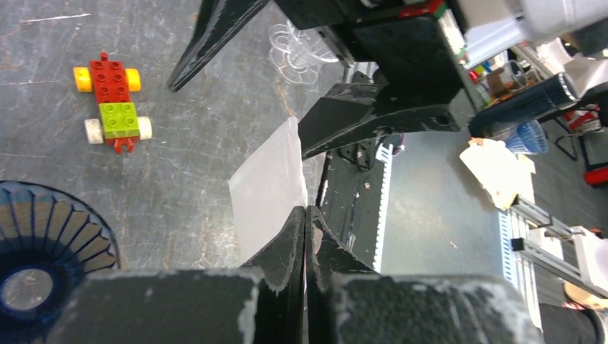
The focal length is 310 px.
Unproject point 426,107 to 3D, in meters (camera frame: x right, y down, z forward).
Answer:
(0.057, -0.032, 0.151)

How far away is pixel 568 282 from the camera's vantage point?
2.539 ft

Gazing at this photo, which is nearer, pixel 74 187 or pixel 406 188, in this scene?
pixel 74 187

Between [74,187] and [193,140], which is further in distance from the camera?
[193,140]

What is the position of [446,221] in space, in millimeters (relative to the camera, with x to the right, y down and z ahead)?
(271, 95, 610)

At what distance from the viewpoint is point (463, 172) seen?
0.695 meters

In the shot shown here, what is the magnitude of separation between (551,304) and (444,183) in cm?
41.1

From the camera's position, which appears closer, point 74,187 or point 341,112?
point 341,112

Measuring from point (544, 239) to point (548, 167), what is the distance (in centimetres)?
269.2

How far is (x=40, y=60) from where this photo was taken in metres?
0.341

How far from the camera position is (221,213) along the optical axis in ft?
1.283

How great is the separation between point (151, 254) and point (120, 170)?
0.101 meters

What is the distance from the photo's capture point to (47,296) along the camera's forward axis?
0.189 m

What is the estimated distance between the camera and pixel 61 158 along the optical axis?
1.058ft

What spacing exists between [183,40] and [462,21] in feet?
1.354

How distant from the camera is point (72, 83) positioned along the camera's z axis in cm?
35.0

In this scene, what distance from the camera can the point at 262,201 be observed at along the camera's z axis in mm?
168

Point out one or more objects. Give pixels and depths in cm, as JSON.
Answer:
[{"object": "filter", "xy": [269, 183], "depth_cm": 16.3}]
